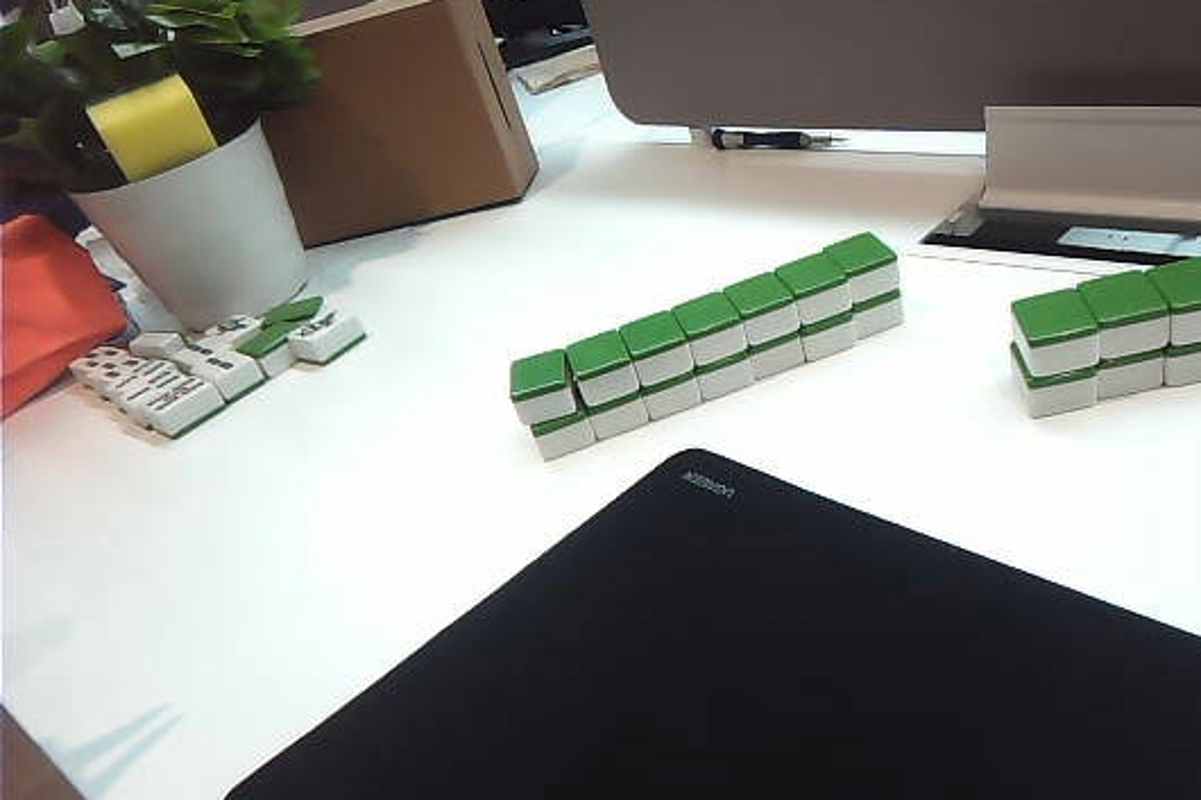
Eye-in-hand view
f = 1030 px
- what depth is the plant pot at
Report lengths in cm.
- approx. 82 cm
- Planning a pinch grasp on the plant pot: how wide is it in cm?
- approx. 13 cm
